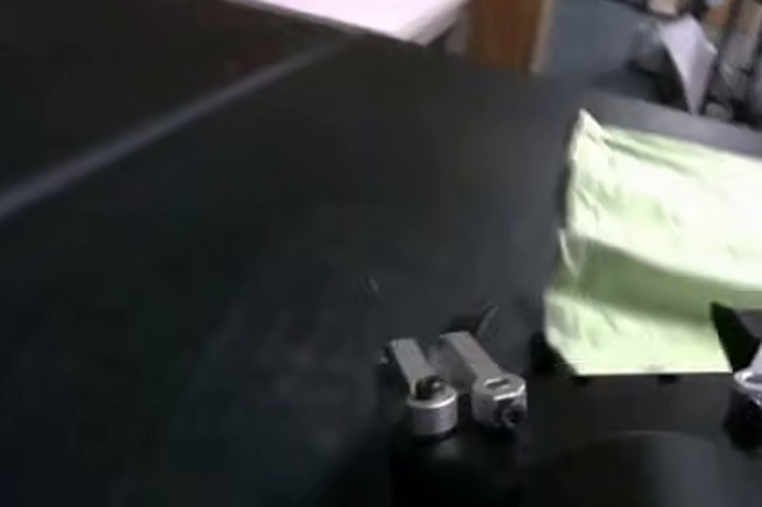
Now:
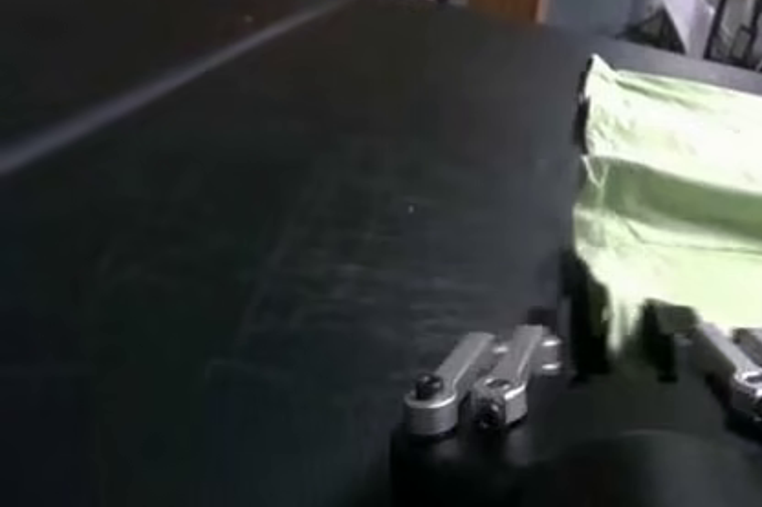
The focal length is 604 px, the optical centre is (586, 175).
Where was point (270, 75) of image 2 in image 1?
[246, 130]
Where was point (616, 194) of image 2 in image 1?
[592, 277]
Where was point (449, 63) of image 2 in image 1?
[434, 117]
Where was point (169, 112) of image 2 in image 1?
[135, 171]
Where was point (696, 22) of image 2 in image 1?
[697, 60]
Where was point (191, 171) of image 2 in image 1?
[148, 240]
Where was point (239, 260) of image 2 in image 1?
[183, 348]
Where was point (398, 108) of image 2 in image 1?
[375, 169]
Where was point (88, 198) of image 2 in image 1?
[31, 272]
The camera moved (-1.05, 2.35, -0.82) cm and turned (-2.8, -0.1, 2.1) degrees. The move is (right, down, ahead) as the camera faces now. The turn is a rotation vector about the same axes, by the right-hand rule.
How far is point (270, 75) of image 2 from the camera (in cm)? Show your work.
In image 1: (246, 130)
Lens distortion: small
With the camera's turn undone = (246, 130) rotated by (2.8, 0.1, -2.1) degrees = (244, 113)
Shift in y = 113 − 75 = 38 px
Pixels from centre = 113 − 175 = -62 px
Depth = (focal length × move down − pixels from centre × move ahead) ÷ shift = (604 × 2.35 − (-62) × (-0.82)) ÷ 38 = (1419.4 − 50.84) ÷ 38 = 1368.56 ÷ 38 = 36.0 cm
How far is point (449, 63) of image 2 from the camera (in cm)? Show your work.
In image 1: (434, 117)
Lens distortion: small
With the camera's turn undone = (434, 117) rotated by (2.8, 0.1, -2.1) degrees = (432, 93)
Shift in y = 93 − 63 = 30 px
Pixels from centre = 93 − 175 = -82 px
Depth = (focal length × move down − pixels from centre × move ahead) ÷ shift = (604 × 2.35 − (-82) × (-0.82)) ÷ 30 = (1419.4 − 67.24) ÷ 30 = 1352.16 ÷ 30 = 45.1 cm
